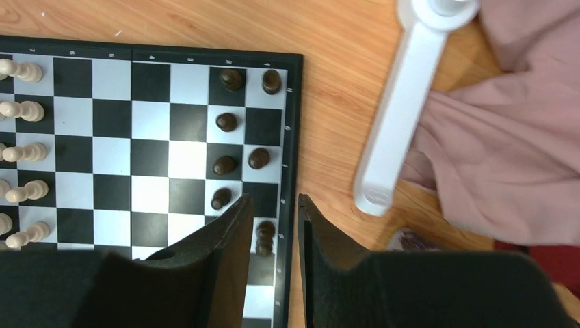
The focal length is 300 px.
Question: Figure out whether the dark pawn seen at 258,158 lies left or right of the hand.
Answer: left

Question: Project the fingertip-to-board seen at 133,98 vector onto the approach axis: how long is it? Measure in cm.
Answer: about 11.5cm

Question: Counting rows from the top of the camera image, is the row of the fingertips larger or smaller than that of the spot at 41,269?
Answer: smaller

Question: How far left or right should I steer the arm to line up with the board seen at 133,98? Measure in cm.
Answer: left 12.2cm

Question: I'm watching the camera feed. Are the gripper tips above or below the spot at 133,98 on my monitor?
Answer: below

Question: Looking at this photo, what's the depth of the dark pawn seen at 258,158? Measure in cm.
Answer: about 24.0cm

